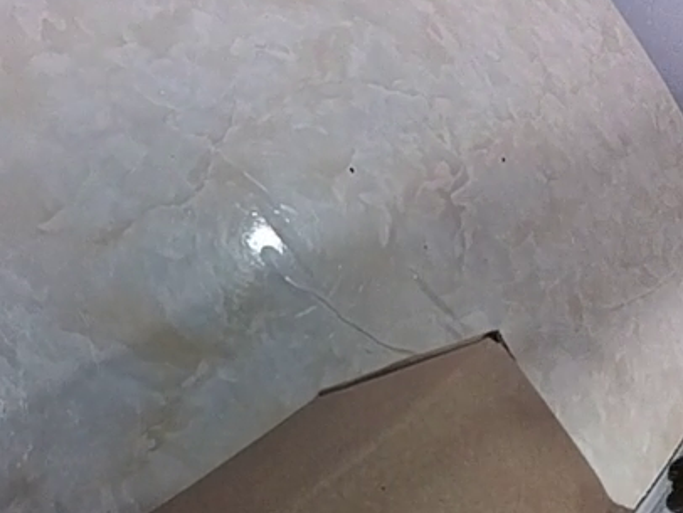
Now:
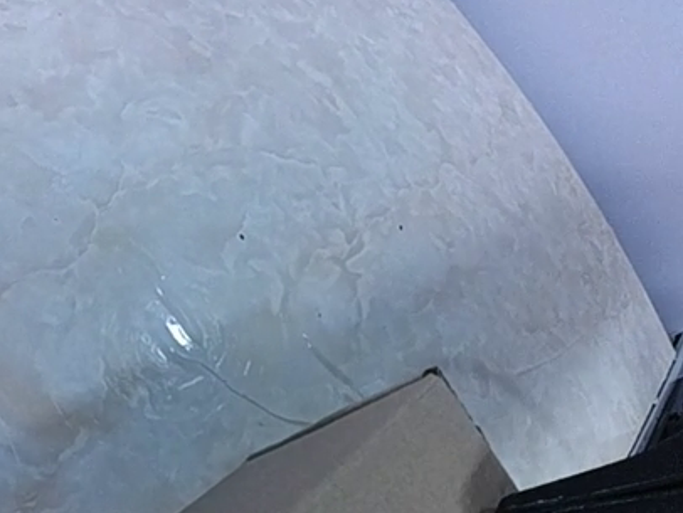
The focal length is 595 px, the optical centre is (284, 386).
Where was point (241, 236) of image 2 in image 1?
[351, 169]
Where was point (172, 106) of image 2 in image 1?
[279, 40]
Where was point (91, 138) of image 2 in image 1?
[202, 75]
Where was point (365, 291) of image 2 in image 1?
[469, 224]
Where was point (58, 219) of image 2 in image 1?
[174, 156]
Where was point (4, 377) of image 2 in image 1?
[129, 310]
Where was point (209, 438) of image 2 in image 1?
[320, 365]
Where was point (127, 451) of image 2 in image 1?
[245, 378]
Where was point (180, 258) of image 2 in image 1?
[294, 192]
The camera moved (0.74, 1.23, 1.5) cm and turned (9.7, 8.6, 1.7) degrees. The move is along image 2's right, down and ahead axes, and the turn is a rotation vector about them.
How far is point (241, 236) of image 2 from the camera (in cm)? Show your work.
Same point in image 1: (351, 169)
Lens distortion: too large to triangulate
Depth ≈ 26.0 cm
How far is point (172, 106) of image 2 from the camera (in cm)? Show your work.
Same point in image 1: (279, 40)
Lens distortion: too large to triangulate
Depth ≈ 26.5 cm
